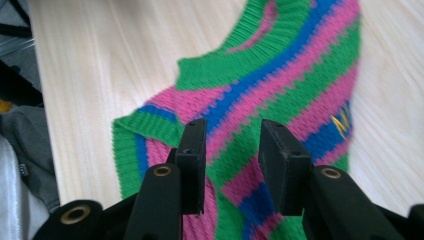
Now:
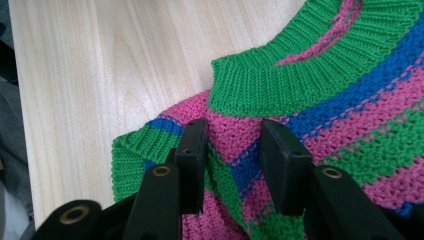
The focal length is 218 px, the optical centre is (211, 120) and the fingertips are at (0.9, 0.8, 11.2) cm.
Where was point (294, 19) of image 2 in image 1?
[235, 26]
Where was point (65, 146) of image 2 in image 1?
[78, 135]
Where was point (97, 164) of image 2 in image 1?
[102, 144]
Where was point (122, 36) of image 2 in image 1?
[116, 53]
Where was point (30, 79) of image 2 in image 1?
[51, 90]
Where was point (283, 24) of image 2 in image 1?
[231, 31]
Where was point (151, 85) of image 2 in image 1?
[139, 84]
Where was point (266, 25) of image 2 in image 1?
[219, 33]
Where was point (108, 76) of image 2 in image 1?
[108, 82]
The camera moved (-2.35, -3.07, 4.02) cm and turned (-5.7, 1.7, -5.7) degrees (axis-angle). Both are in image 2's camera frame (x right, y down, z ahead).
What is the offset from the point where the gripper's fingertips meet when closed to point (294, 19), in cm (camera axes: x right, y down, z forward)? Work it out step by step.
In image 1: (235, 26)
Lens distortion: small
Without the rotation = (235, 26) rotated by (5.7, -1.7, 5.7) degrees = (240, 2)
Disparity in x = 240 - 294 = -54 px
Pixels from centre = 240 - 211 = 29 px
Depth = (focal length · move right - pixels from centre · move ahead) / disparity = (218 · (-2.35) - 29 · 4.02) / (-54) = (-512.3 - 116.58) / (-54) = -628.88 / (-54) = 11.6 cm
Right of the camera = (x - centre x) · depth / focal length = (294 - 211) · 11.6 / 218 = 4.4 cm
Down from the camera = (y - centre y) · depth / focal length = (19 - 120) · 11.6 / 218 = -5.4 cm
From the fingertips = (right, down, depth) - fingertips = (4.4, -5.4, 11.6) - (0.9, 0.8, 11.2) = (3.5, -6.2, 0.4) cm
Between the fingers? no
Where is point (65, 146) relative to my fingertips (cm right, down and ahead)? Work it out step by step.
In image 1: (78, 135)
Lens distortion: small
Without the rotation = (78, 135) rotated by (5.7, -1.7, 5.7) degrees = (69, 100)
Disparity in y = 100 - 146 = -46 px
Pixels from centre = 100 - 120 = -20 px
Depth = (focal length · move down - pixels from centre · move ahead) / disparity = (218 · (-3.07) - (-20) · 4.02) / (-46) = (-669.26 - (-80.4)) / (-46) = -588.86 / (-46) = 12.8 cm
Right of the camera = (x - centre x) · depth / focal length = (65 - 211) · 12.8 / 218 = -8.6 cm
Down from the camera = (y - centre y) · depth / focal length = (146 - 120) · 12.8 / 218 = 1.5 cm
From the fingertips = (right, down, depth) - fingertips = (-8.6, 1.5, 12.8) - (0.9, 0.8, 11.2) = (-9.5, 0.7, 1.6) cm
Between the fingers? no
